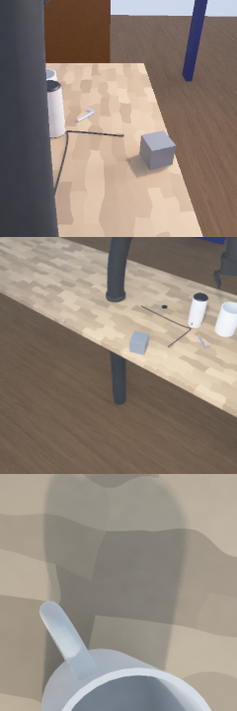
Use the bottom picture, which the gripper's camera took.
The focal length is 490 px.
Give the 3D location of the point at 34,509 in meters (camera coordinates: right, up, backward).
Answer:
(-0.050, 0.050, -0.299)

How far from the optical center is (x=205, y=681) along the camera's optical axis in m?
0.31

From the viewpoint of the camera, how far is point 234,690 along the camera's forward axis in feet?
1.04

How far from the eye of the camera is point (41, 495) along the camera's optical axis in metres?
0.30

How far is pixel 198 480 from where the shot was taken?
1.042 ft

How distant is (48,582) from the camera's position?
0.979ft

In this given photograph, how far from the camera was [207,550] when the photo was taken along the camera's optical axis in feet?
1.04

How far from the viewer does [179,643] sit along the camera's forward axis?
12.25 inches

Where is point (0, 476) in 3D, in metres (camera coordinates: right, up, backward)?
(-0.070, 0.069, -0.296)

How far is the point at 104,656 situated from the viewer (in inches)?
9.86

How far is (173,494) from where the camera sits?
31.4 centimetres
